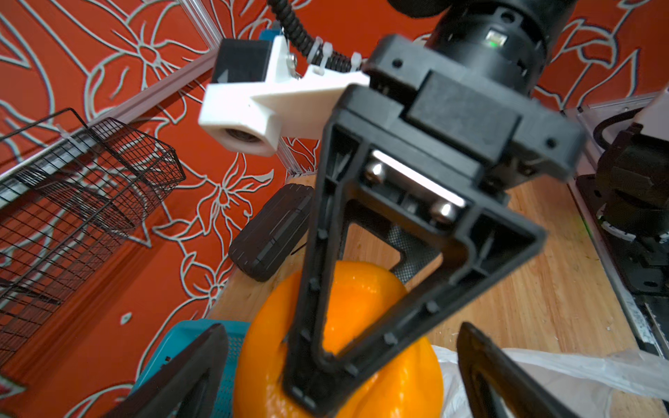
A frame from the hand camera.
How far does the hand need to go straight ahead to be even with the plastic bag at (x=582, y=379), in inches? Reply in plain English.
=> To be level with the plastic bag at (x=582, y=379), the gripper must still advance 2.8 in.
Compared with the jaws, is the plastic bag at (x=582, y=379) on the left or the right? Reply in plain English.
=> The plastic bag at (x=582, y=379) lies to the gripper's right.
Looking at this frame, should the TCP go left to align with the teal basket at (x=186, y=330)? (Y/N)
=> Y
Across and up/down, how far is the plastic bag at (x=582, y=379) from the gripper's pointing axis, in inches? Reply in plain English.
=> The sideways and vertical offset from the gripper's axis to the plastic bag at (x=582, y=379) is 9.6 in right and 6.5 in down.
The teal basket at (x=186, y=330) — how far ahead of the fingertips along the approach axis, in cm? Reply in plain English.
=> The remaining forward travel before the fingers are even with the teal basket at (x=186, y=330) is 21.2 cm.
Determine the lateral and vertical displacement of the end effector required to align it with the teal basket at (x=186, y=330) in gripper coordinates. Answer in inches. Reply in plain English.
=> Aligning the claw with the teal basket at (x=186, y=330) in the gripper's own frame takes 10.3 in left and 11.1 in down.
